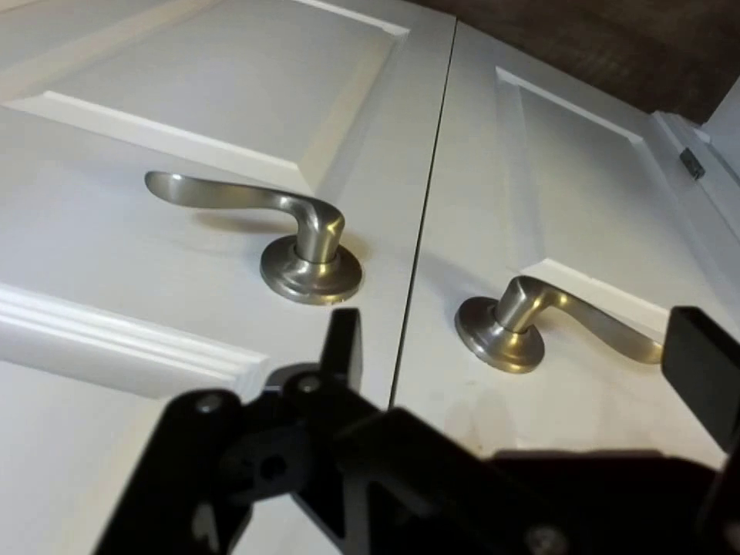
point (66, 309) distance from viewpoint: 311 millimeters.
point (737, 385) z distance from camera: 121 millimeters.
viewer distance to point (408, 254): 440 millimeters.
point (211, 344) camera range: 317 millimeters.
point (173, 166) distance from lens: 443 millimeters.
